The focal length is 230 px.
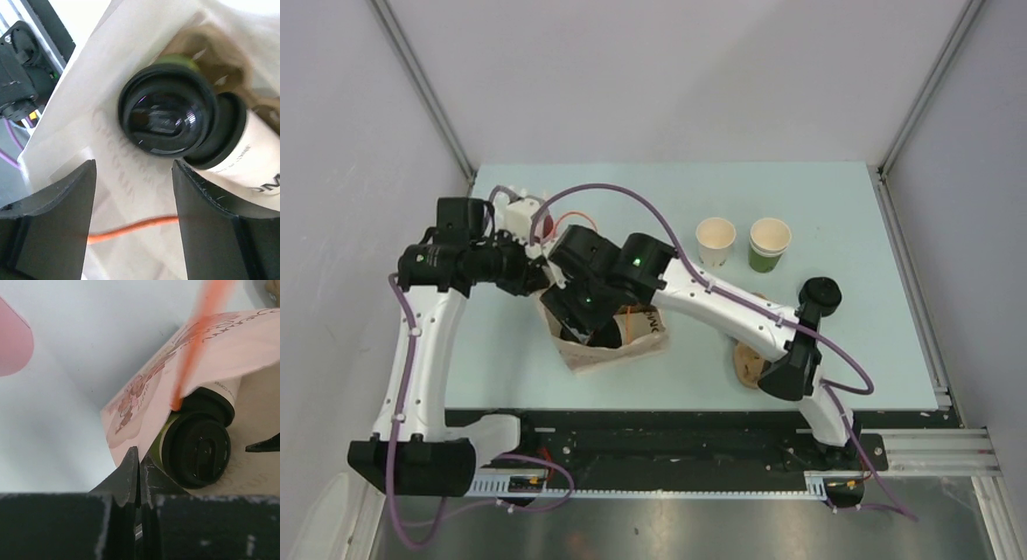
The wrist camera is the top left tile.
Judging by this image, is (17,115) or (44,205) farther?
(17,115)

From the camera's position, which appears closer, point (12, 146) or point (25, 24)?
point (25, 24)

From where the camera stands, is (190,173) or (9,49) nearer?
(190,173)

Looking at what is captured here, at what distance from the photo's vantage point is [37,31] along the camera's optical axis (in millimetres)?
357

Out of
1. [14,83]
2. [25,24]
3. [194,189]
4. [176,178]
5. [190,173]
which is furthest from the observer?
[25,24]

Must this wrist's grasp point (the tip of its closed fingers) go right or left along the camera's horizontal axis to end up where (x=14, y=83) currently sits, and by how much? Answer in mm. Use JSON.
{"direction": "left", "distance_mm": 141}

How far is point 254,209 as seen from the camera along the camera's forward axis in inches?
2.93

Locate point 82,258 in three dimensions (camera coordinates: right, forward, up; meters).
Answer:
(-0.029, 0.112, -0.059)

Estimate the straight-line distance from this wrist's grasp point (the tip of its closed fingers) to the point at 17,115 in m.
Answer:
0.20

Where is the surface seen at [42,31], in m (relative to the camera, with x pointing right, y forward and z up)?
(-0.155, 0.357, 0.171)

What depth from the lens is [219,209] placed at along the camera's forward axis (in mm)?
75

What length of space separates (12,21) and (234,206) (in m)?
0.43

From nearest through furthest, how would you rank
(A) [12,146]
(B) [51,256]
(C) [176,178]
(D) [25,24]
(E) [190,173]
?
(B) [51,256] → (E) [190,173] → (C) [176,178] → (D) [25,24] → (A) [12,146]

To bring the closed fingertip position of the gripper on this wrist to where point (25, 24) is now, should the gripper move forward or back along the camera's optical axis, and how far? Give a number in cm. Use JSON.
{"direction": "forward", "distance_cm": 20.4}

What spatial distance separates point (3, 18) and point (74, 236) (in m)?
0.41

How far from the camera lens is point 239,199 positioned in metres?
0.09

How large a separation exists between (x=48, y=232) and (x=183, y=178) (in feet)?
0.25

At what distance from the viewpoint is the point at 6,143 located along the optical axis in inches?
16.98

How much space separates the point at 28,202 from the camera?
82 millimetres

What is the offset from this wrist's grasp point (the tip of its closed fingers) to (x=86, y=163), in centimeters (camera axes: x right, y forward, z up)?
(-2.9, -1.1, 0.4)

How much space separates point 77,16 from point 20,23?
0.09 metres

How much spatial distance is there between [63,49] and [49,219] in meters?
0.35

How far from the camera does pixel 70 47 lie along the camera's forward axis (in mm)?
360

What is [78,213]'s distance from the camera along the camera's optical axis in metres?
0.10

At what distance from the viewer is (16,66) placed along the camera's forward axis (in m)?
0.27

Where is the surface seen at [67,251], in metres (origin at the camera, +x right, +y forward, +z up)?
(-0.029, 0.089, -0.044)

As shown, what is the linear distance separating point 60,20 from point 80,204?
0.34 m
